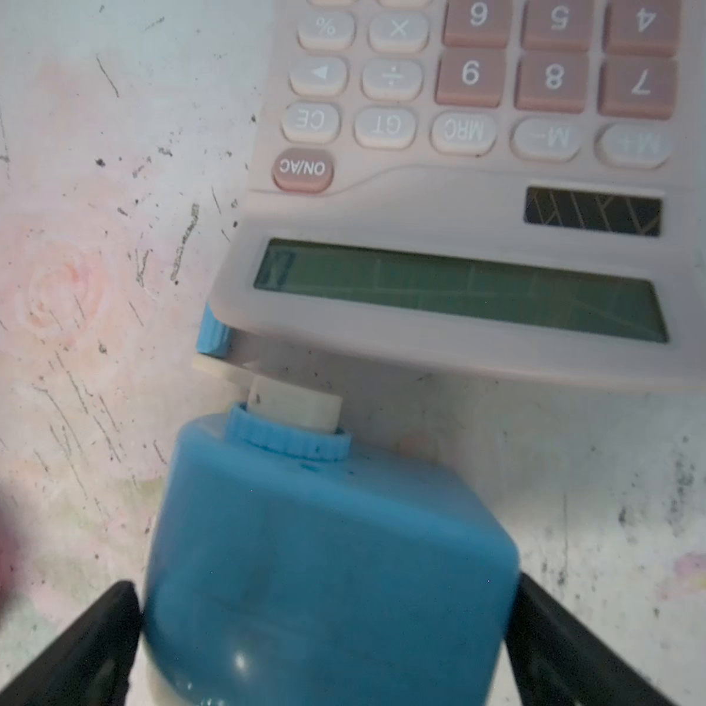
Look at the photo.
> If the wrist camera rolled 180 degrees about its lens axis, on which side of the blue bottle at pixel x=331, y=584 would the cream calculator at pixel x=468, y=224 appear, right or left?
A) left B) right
A)
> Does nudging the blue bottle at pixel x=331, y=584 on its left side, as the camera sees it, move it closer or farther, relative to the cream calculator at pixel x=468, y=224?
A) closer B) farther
A)
